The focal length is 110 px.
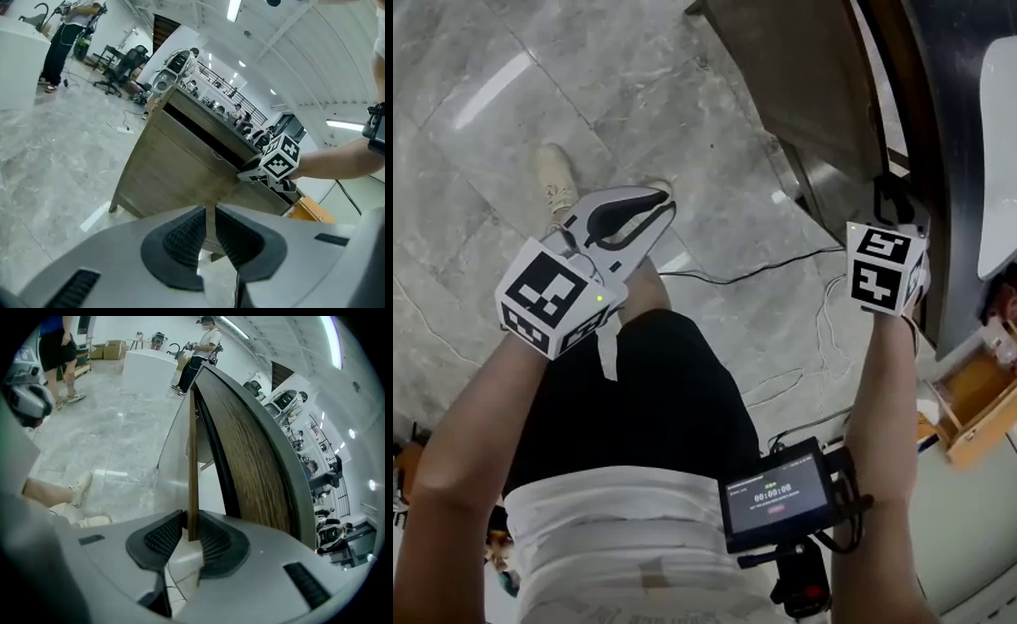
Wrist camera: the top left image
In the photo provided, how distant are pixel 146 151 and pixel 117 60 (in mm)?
3833

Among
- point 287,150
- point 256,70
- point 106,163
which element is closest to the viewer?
point 287,150

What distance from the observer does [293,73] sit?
1640 millimetres

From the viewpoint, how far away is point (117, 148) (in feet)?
3.443

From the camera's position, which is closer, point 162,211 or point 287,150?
point 287,150

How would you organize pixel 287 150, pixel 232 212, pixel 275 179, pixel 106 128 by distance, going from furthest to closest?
pixel 106 128 → pixel 275 179 → pixel 287 150 → pixel 232 212

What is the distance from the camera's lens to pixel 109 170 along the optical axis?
81.2cm

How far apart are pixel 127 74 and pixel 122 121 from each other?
4.044 feet

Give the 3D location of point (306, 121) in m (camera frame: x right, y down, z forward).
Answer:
(3.556, -1.001, 2.423)

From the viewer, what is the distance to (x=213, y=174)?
425 millimetres

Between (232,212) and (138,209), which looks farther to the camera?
(138,209)

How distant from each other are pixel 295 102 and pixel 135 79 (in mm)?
4913

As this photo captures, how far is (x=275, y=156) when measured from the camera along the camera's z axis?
0.204 metres

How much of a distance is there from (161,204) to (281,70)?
137.74 inches

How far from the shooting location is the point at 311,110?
1.985m

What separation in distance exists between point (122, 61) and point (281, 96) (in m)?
3.927

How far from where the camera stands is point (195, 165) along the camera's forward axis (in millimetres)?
421

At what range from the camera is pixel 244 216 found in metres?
0.072

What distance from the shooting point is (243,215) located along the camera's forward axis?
0.244ft

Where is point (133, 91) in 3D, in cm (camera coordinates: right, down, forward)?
(-167.3, -170.9, 276.9)

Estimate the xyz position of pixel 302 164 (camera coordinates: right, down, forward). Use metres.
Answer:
(0.276, 0.030, 0.207)

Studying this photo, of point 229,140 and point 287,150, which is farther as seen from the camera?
point 229,140

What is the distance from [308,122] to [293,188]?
414.4 centimetres
